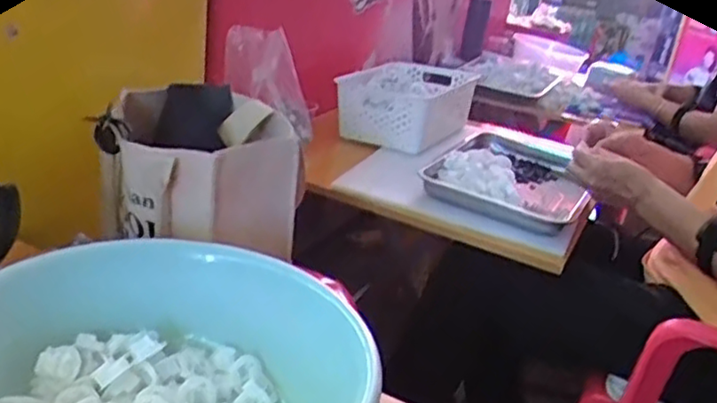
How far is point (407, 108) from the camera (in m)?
1.335
